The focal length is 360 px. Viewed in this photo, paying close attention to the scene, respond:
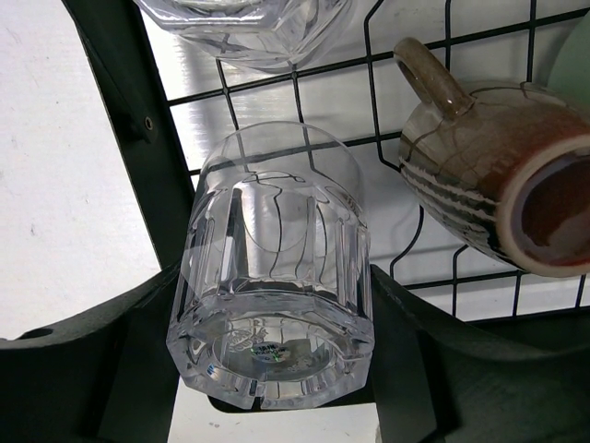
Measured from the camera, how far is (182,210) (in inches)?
7.46

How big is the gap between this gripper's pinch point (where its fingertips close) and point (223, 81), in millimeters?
100

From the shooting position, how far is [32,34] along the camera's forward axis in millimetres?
196

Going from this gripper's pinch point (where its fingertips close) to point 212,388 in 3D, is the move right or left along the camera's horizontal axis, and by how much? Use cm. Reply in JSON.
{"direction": "left", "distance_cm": 1.8}

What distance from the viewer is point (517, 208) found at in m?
0.098

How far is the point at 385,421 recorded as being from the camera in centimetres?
10.4

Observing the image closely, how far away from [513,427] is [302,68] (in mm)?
172

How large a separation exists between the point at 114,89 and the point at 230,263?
0.288ft

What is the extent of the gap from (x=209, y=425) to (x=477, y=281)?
0.250 meters

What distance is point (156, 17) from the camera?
0.087 m

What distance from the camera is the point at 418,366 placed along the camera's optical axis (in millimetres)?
76

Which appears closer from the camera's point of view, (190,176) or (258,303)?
(258,303)

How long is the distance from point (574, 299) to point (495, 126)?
0.162m

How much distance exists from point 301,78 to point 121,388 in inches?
6.23

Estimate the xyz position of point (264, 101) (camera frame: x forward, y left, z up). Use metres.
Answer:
(0.190, 0.016, 0.064)

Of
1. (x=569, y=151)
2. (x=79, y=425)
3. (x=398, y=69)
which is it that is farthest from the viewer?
(x=398, y=69)

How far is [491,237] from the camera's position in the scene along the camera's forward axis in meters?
0.106

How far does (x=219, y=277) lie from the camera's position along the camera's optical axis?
0.325 ft

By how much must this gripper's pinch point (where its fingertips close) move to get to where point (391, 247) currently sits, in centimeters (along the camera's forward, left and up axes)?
(7.0, -6.5, 0.3)

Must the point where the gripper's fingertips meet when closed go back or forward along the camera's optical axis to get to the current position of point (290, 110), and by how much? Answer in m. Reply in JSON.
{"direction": "forward", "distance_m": 0.043}

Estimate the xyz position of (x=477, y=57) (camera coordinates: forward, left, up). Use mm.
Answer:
(176, -90, 82)

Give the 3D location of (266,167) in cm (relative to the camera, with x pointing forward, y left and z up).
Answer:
(11.8, 0.9, 1.8)

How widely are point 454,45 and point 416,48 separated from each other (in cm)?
5.6

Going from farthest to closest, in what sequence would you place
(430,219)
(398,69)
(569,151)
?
(430,219)
(398,69)
(569,151)

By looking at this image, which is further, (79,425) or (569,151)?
(569,151)

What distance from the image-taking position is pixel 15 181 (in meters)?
0.232
